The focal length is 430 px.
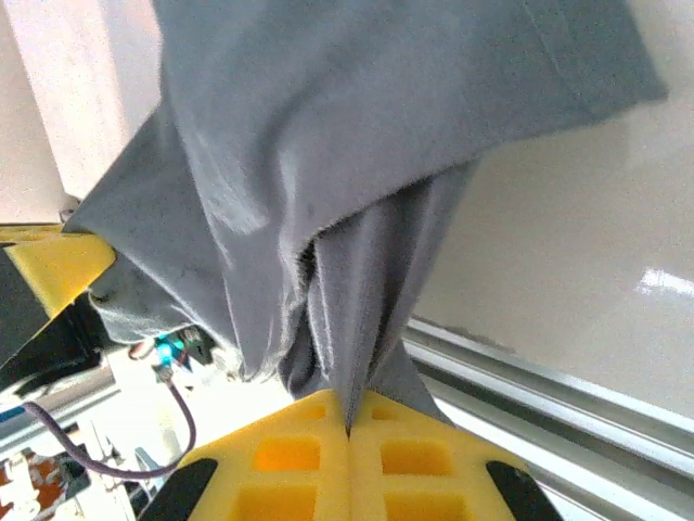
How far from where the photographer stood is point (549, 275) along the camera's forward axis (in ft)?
0.457

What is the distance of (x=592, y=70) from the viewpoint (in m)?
0.103

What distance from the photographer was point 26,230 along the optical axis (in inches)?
7.79

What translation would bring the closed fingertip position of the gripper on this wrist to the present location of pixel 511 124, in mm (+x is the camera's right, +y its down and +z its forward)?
(37, -65, 4)

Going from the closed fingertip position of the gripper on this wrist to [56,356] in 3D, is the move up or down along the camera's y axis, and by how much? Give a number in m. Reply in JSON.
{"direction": "down", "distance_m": 0.039}

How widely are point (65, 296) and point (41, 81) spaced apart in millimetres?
425

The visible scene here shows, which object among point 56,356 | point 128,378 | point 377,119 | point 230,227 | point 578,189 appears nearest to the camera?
point 377,119

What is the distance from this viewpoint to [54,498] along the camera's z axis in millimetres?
1073

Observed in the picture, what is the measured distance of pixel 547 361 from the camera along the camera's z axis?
15.0 cm

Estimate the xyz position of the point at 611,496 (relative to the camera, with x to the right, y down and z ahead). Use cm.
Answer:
(9.3, 8.2, 14.7)

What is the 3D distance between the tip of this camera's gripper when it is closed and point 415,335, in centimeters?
10.1

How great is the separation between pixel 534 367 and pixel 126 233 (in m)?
0.182

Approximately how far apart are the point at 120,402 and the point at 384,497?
0.798 m

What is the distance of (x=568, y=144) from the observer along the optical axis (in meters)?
0.123

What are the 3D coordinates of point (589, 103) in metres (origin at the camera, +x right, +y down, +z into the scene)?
(0.060, -0.039, 0.104)

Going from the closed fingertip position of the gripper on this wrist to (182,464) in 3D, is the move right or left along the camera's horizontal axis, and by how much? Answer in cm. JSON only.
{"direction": "left", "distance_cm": 2.6}

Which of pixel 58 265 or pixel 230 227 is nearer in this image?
pixel 230 227

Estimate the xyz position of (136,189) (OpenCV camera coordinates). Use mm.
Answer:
(-99, -34, 201)

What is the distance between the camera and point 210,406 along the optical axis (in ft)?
1.362

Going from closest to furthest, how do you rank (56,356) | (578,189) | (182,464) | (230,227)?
(182,464)
(578,189)
(230,227)
(56,356)

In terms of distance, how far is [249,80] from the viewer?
132mm

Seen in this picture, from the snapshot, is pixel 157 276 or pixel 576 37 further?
pixel 157 276

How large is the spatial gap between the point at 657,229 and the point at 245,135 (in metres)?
0.121

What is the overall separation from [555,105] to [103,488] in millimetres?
1435

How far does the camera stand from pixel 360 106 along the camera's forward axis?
105 mm

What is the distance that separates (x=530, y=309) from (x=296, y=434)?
106 millimetres
